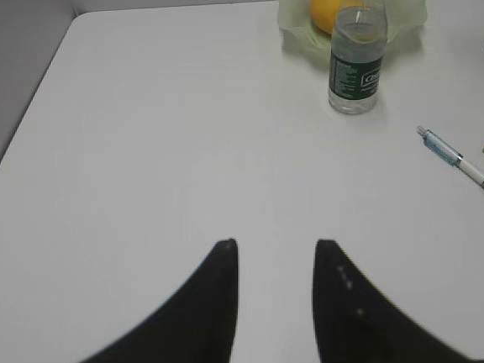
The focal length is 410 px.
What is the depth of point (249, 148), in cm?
47.5
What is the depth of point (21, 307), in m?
0.363
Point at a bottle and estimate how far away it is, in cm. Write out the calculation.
Pixel: (360, 33)
Opposite edges: (331, 41), (385, 44)
Apparent span = √((385 - 331)² + (44 - 41)²) = 54 px
Physical span ≈ 5.7 cm
Depth = focal length · physical span / apparent span = 410 · 5.7 / 54 = 43.3 cm
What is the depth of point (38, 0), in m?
0.580
